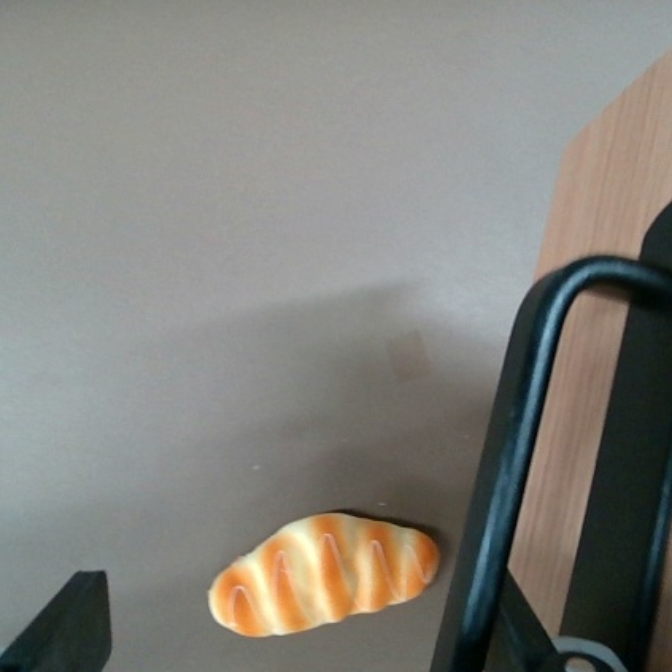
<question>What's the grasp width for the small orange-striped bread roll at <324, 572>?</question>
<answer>About 6.0 centimeters across.</answer>
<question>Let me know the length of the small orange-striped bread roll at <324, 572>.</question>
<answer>I'd put the small orange-striped bread roll at <324, 572> at 13.4 centimeters.</answer>
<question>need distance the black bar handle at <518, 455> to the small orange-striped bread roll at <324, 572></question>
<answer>Around 24.9 centimeters.</answer>
